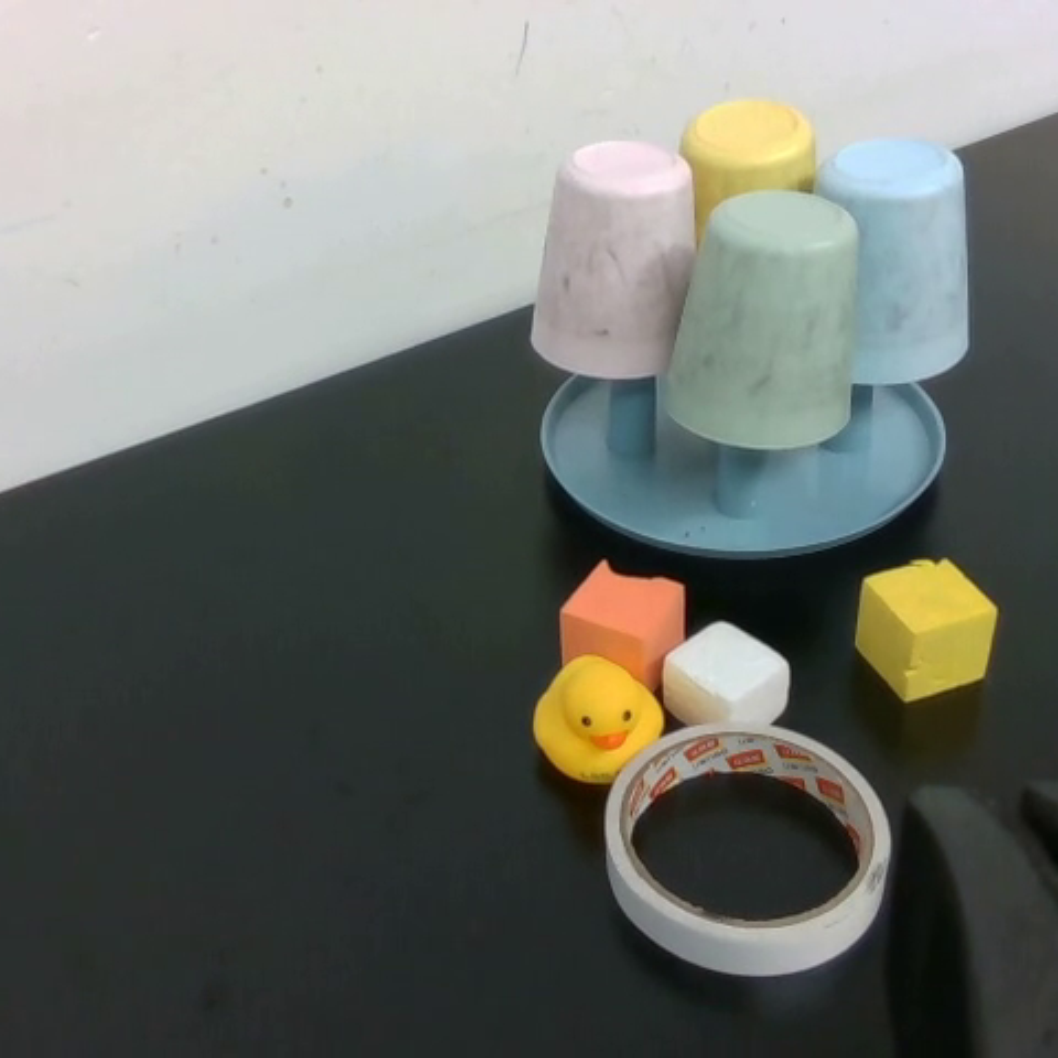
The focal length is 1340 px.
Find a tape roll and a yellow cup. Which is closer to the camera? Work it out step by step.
Tape roll: at (801, 942), depth ≈ 41.7 cm
Yellow cup: at (752, 144), depth ≈ 59.8 cm
Depths: 41.7 < 59.8
Answer: tape roll
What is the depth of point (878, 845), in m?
0.439
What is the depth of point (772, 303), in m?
0.534
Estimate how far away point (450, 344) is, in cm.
76.9
